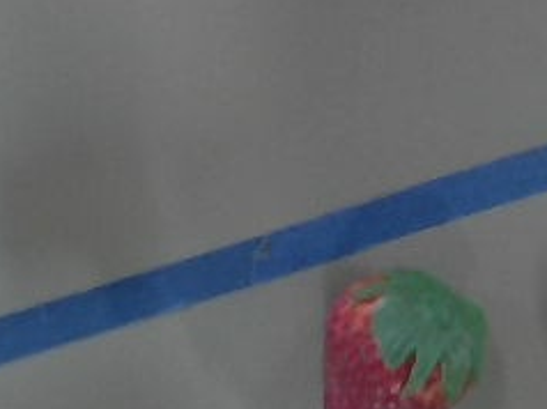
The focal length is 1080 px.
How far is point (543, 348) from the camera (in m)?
0.237
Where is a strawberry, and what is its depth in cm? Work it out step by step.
Location: (405, 338)
Opposite edges: (327, 352), (481, 352)
Size in pixels = 481 - 327 = 154 px
Real size: about 2.9 cm
Depth = focal length * real size / size in pixels = 1080 * 2.9 / 154 = 20.3 cm
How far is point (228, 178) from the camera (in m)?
0.217
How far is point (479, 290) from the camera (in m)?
0.231
